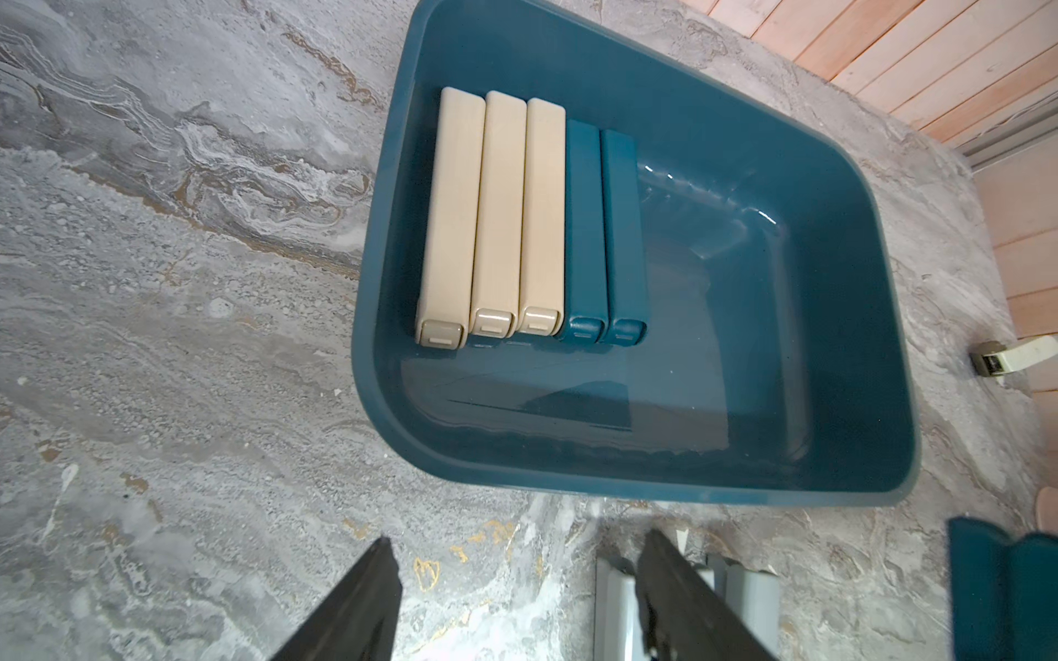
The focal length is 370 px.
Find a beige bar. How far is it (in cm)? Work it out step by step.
Pixel: (442, 318)
Edge pixels: (440, 347), (463, 92)
Size in the image = sqrt((463 - 440)**2 + (347 - 92)**2) = 256 px
Physical size ~ 14.1 cm
Depth = focal length * physical size / size in the image = 370 * 14.1 / 256 = 20.4 cm
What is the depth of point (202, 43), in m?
0.213
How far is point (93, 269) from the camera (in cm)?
17.5
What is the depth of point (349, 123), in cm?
23.2
